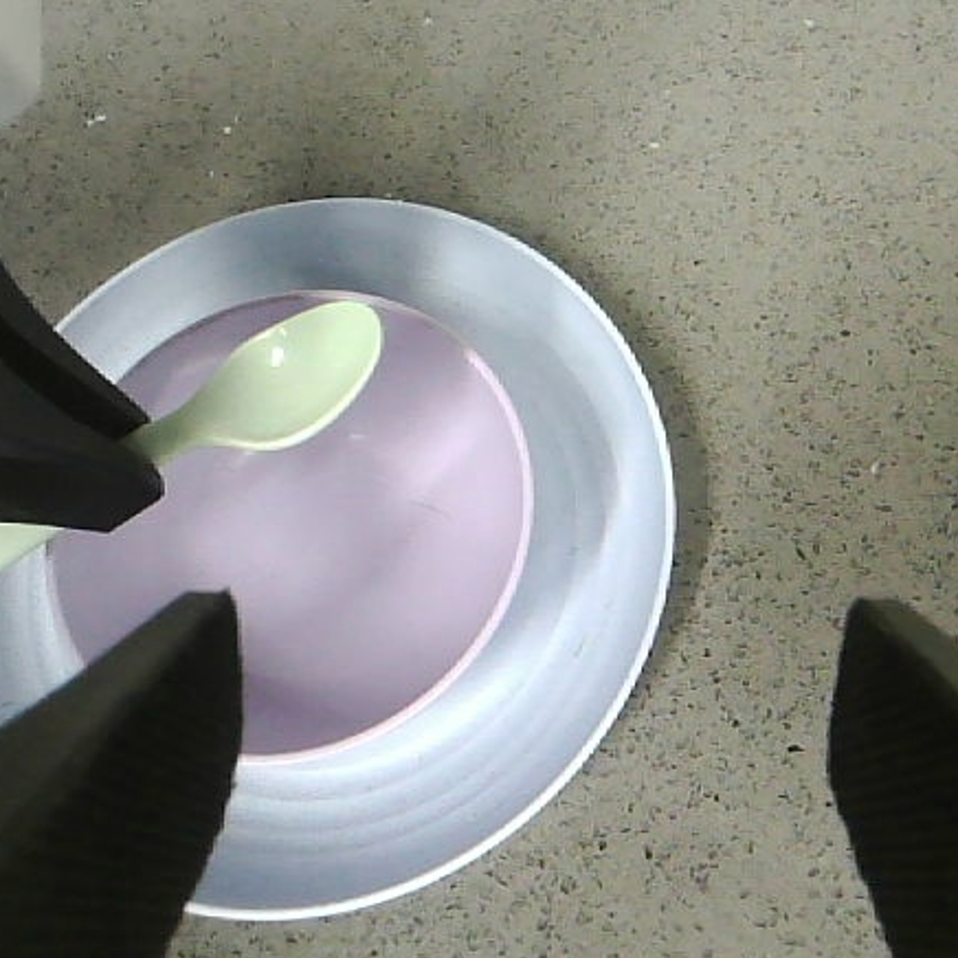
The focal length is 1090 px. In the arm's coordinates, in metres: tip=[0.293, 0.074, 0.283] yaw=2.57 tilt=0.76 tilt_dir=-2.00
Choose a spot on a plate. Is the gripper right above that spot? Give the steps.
Plate: pixel (350, 827)
Spot straight below the gripper: (622, 768)
Error right in the picture ≈ -0.077 m
Error up in the picture ≈ -0.016 m
Picture right, in the arm's axes = (cos(yaw), sin(yaw)) = (cos(2.57), sin(2.57)) = (-0.841, 0.541)
Picture up, in the arm's axes = (-sin(yaw), cos(yaw)) = (-0.541, -0.841)
Move = error right * picture right + error up * picture up = -0.077 * (-0.841, 0.541) + (-0.016) * (-0.541, -0.841) = (0.073, -0.028) m
Goal = tip + move = (0.293, 0.074) + (0.073, -0.028) = (0.366, 0.046) m
Length of the move = sqrt(0.073^2 + (-0.028)^2) = 0.078 m
Lined up (within 0.02 m)? 0.078 >= 0.02, so no
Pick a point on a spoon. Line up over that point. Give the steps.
Spoon: pixel (295, 376)
Spot straight below the gripper: (622, 768)
Error right in the picture ≈ -0.081 m
Error up in the picture ≈ 0.092 m
Picture right, in the arm's axes = (cos(yaw), sin(yaw)) = (cos(2.57), sin(2.57)) = (-0.841, 0.541)
Picture up, in the arm's axes = (-sin(yaw), cos(yaw)) = (-0.541, -0.841)
Move = error right * picture right + error up * picture up = -0.081 * (-0.841, 0.541) + 0.092 * (-0.541, -0.841) = (0.018, -0.121) m
Goal = tip + move = (0.293, 0.074) + (0.018, -0.121) = (0.311, -0.047) m
Length of the move = sqrt(0.018^2 + (-0.121)^2) = 0.122 m
Already lined up (within 0.02 m)? 0.122 >= 0.02, so no
